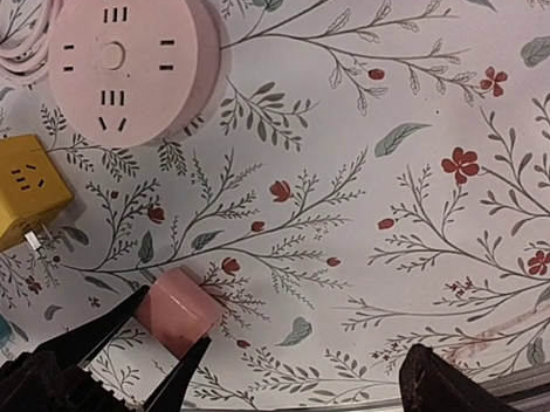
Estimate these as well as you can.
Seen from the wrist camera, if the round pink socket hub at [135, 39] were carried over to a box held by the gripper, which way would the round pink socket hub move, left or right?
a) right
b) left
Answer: a)
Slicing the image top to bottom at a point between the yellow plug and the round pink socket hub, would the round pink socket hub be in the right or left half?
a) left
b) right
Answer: b)
